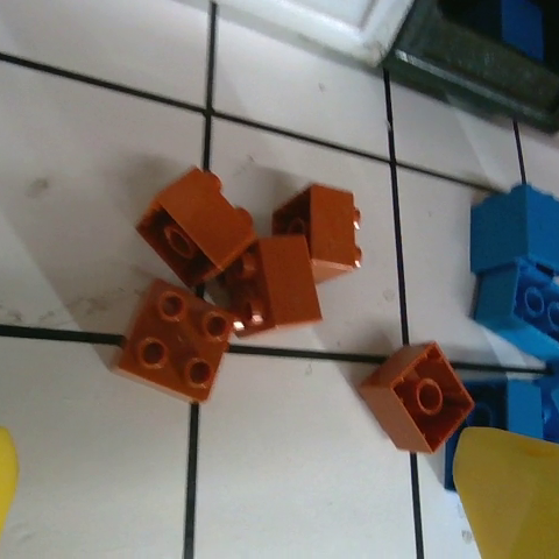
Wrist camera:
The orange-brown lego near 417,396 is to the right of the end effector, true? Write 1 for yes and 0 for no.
1

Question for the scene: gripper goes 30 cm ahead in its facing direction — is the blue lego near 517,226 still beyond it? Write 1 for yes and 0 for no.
0

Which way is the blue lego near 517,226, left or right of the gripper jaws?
right

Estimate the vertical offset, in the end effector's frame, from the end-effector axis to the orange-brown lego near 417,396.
47 mm down

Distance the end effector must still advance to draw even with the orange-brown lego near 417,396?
71 mm

